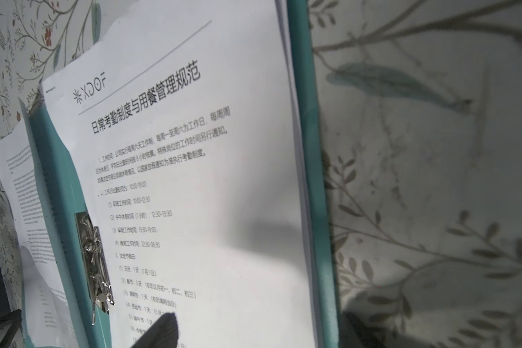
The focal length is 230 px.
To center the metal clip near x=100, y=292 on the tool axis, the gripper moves 6 in left and 3 in down.
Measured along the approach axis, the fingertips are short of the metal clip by 4 in.
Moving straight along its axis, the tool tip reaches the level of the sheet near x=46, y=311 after 6 in.
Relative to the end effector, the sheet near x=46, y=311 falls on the left.
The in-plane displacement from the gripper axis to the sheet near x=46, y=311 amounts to 12 in left and 7 in down.
